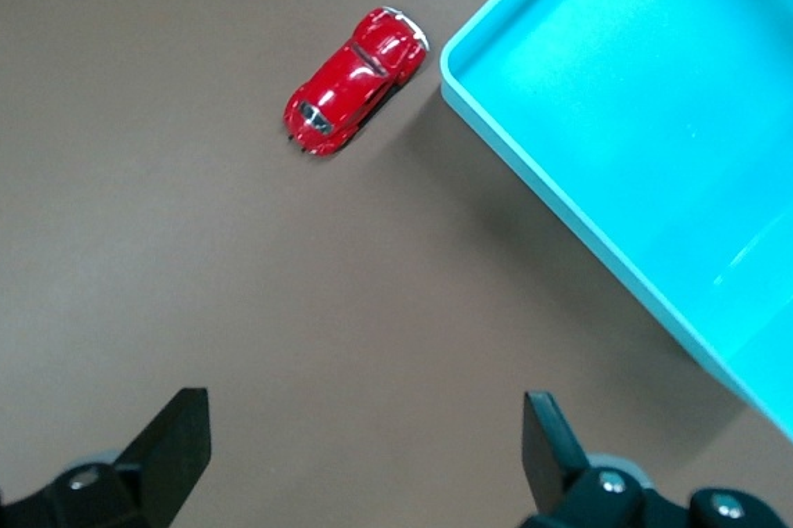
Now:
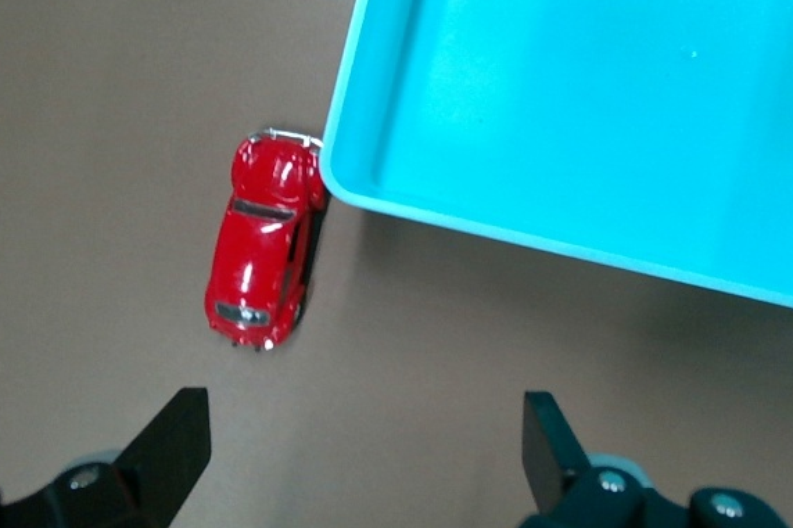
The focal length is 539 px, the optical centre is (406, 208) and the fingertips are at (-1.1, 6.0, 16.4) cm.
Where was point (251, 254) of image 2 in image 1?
[343, 83]
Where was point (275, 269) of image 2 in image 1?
[349, 104]
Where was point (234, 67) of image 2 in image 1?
out of view
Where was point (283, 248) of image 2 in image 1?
[365, 93]
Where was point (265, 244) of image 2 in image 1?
[356, 83]
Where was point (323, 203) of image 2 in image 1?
[404, 81]
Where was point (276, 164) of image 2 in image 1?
[389, 36]
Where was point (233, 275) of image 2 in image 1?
[324, 89]
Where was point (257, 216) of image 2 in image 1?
[363, 61]
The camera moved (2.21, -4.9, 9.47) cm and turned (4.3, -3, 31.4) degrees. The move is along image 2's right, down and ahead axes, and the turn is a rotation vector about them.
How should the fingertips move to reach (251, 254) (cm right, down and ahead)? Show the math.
Same point in image 1: (343, 83)
Lens distortion: small
Corrected for the turn = (343, 83) rotated by (-4.3, 3, -31.4) degrees = (327, 166)
Parallax in y = 166 - 254 = -88 px
Pixels from centre = 166 - 208 = -42 px
Depth = (focal length * move down - pixels from centre * move ahead) / parallax = (539 * (-4.9) - (-42) * 9.47) / (-88) = (-2641.1 - (-397.74)) / (-88) = -2243.36 / (-88) = 25.5 cm
Right of the camera = (x - centre x) * depth / focal length = (251 - 406) * 25.5 / 539 = -7.3 cm
Down from the camera = (y - centre y) * depth / focal length = (254 - 208) * 25.5 / 539 = 2.2 cm
From the fingertips = (right, down, depth) - fingertips = (-7.3, 2.2, 25.5) - (-1.1, 6.0, 16.4) = (-6.2, -3.8, 9.1) cm
Would closing now pinch that exact spot? no
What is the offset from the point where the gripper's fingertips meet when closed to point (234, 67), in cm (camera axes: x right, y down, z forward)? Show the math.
Same point in image 1: out of view, so can't triangulate
Estimated depth ≈ 28.5 cm
Right of the camera = (x - centre x) * depth / focal length = (234 - 406) * 28.5 / 539 = -9.1 cm
Down from the camera = (y - centre y) * depth / focal length = (67 - 208) * 28.5 / 539 = -7.5 cm
From the fingertips = (right, down, depth) - fingertips = (-9.1, -7.5, 28.5) - (-1.1, 6.0, 16.4) = (-8.0, -13.5, 12.1) cm
Would closing now pinch that exact spot? no
